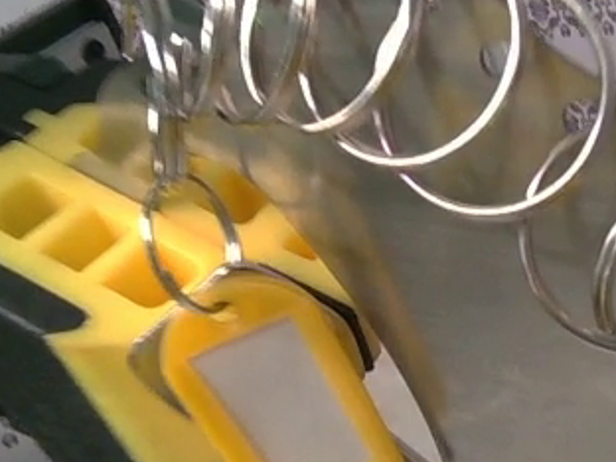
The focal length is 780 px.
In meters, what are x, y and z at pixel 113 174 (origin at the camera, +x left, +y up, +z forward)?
(0.029, 0.008, 0.125)

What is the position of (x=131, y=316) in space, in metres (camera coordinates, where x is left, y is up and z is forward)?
(0.023, -0.012, 0.107)

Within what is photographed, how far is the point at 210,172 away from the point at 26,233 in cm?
3.0

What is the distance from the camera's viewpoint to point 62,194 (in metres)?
0.123

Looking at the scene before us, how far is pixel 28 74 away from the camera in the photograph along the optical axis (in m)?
0.144

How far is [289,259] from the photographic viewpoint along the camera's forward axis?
110mm

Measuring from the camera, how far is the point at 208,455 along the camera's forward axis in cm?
11.5

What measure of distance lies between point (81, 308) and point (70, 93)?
0.157 ft

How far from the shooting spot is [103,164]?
12.6cm

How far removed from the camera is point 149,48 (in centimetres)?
9.5

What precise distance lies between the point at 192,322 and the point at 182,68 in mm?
33

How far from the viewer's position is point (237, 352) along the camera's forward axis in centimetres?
10.3

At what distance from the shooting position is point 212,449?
115 millimetres

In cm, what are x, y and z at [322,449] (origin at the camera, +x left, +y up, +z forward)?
(-0.2, -2.9, 10.4)

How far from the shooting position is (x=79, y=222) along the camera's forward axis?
119mm
